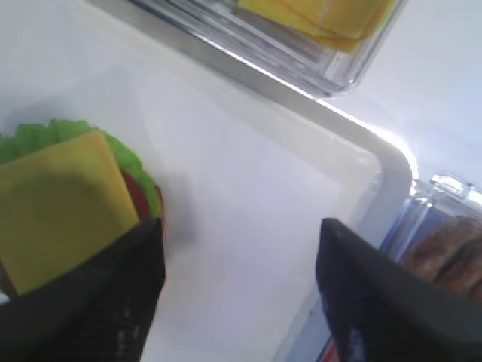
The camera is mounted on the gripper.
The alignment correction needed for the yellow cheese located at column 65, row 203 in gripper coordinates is 96 millimetres left and 23 millimetres down.
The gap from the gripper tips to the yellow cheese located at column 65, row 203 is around 125 millimetres.
